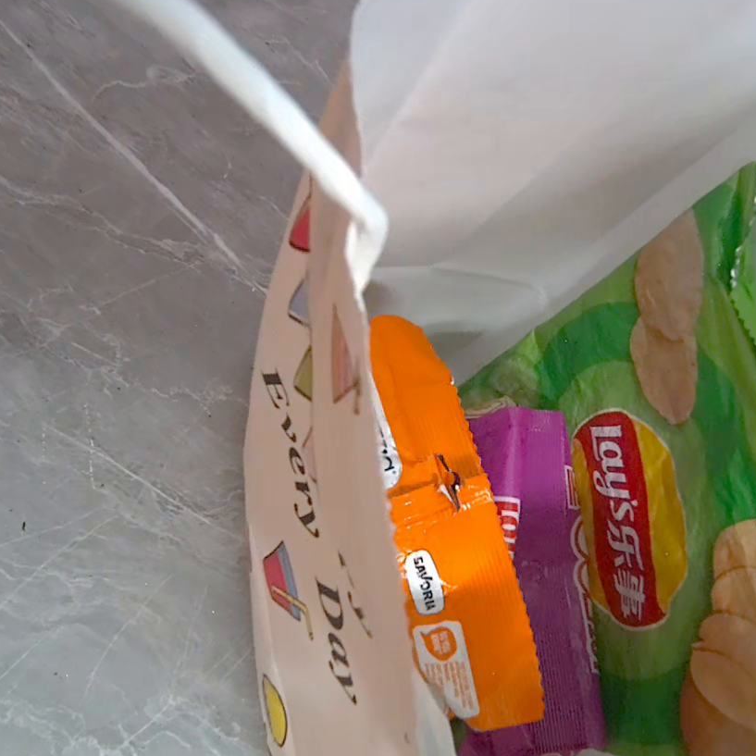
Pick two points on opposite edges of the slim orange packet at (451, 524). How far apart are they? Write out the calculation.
Actual size ≈ 12.6 cm
Edges: (417, 327), (488, 730)
Size in pixels = √((488 - 417)² + (730 - 327)²) = 409 px
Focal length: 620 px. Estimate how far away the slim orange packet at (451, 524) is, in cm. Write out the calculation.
Distance = focal length × actual size / size in pixels = 620 × 12.6 / 409 = 19.1 cm
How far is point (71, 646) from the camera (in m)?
0.291
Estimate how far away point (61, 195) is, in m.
0.333
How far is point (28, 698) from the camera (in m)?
0.281
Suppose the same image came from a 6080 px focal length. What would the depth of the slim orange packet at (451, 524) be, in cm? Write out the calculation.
Distance = focal length × actual size / size in pixels = 6080 × 12.6 / 409 = 187.3 cm
